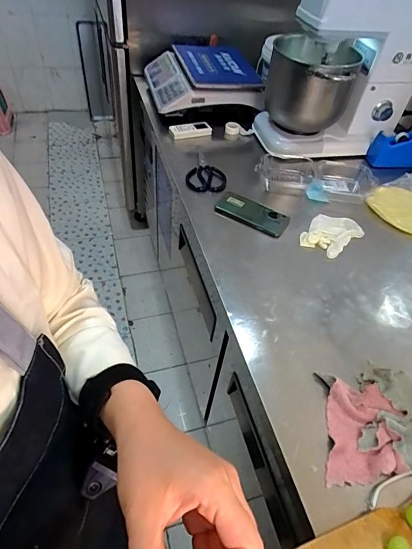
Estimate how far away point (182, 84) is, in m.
1.09
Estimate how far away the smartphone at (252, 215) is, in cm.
83.5
